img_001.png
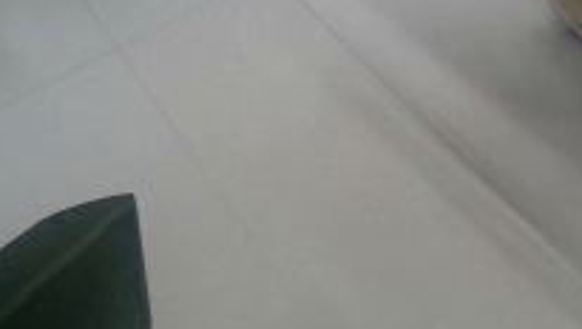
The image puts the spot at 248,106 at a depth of 29.6 centimeters.
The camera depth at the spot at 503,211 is 23.8 centimeters.
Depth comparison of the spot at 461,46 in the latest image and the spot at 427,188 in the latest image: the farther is the spot at 461,46 in the latest image.
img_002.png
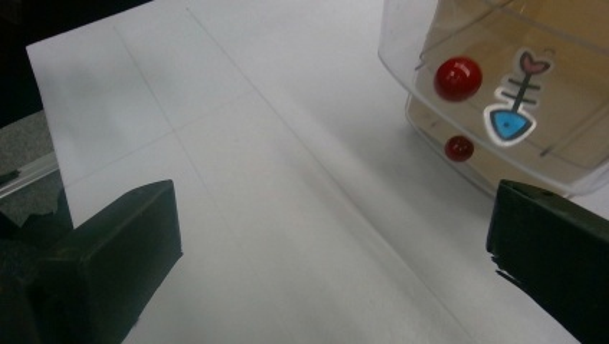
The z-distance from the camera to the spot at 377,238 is 22.9 centimeters.
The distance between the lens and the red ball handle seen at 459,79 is 11.6 centimeters.
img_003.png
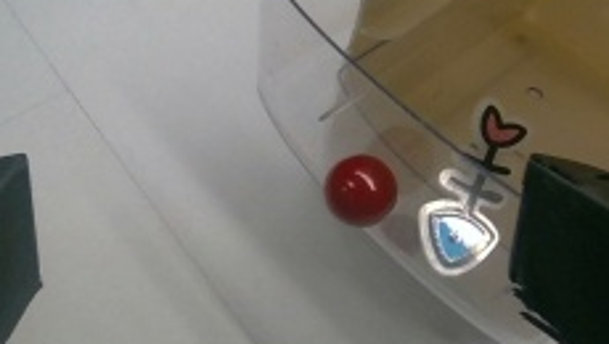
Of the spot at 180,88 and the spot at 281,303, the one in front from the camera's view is the spot at 281,303.
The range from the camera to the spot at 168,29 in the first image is 33.5 centimeters.
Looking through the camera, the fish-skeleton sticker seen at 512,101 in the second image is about 14.6 centimeters away.
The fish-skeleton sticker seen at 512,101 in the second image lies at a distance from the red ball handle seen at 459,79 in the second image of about 5.0 centimeters.
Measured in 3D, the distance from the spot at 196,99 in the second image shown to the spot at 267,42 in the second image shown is 11.0 centimeters.
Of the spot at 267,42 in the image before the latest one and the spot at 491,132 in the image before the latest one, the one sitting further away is the spot at 267,42 in the image before the latest one.
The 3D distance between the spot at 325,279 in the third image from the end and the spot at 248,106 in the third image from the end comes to 9.7 centimeters.
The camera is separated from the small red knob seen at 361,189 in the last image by 13.6 centimeters.
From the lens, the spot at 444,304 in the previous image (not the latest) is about 20.2 centimeters away.
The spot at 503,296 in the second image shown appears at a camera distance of 20.1 centimeters.
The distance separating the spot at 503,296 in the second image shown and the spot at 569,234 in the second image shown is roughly 16.6 centimeters.
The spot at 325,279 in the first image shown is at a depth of 23.8 centimeters.
